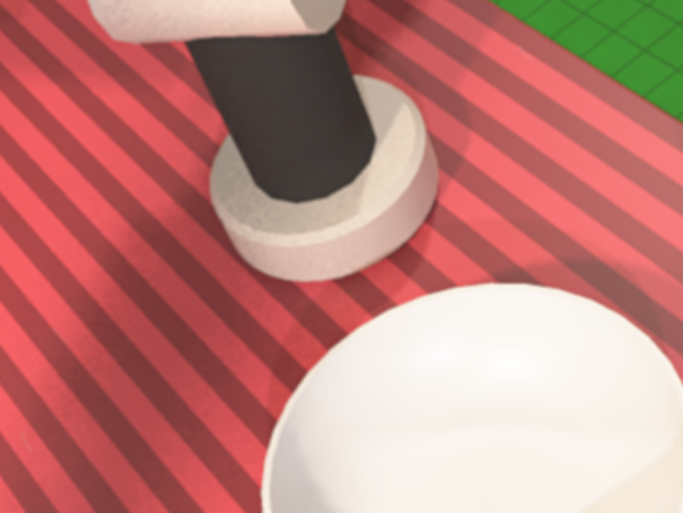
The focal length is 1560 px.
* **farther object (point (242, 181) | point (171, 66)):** point (171, 66)
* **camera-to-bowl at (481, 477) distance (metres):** 0.661
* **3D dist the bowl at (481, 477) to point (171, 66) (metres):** 0.344
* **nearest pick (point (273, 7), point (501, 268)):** point (273, 7)
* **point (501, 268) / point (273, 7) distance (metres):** 0.180
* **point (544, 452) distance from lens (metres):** 0.660
